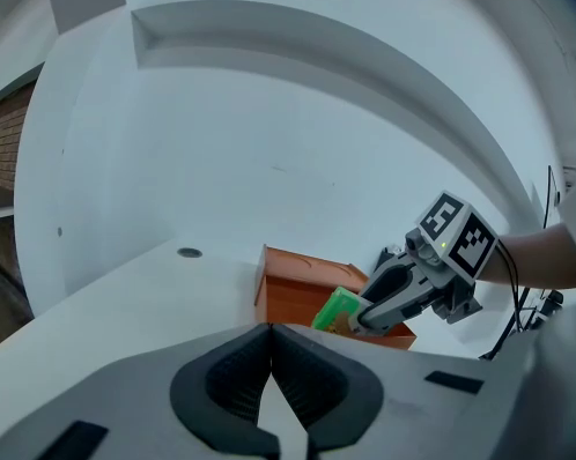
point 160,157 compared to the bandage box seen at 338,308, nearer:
the bandage box seen at 338,308
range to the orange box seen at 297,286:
314 mm
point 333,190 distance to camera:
567 mm
